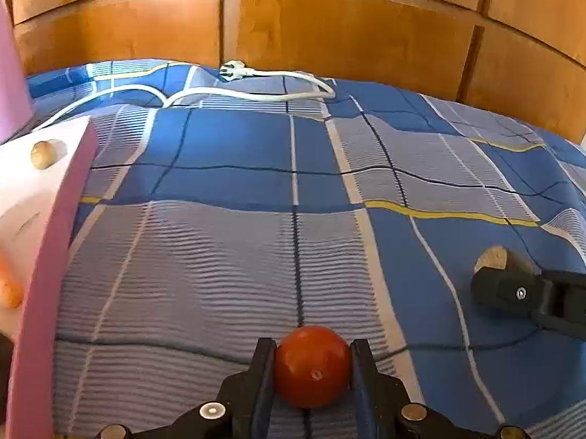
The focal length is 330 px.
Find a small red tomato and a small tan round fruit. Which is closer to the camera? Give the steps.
Small red tomato: pixel (312, 361), depth ≈ 10.7 cm
Small tan round fruit: pixel (43, 154), depth ≈ 20.4 cm
Compare the depths: 10.7 < 20.4
Answer: small red tomato
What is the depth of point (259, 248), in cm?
17.9
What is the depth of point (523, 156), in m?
0.345
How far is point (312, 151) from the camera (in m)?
0.269
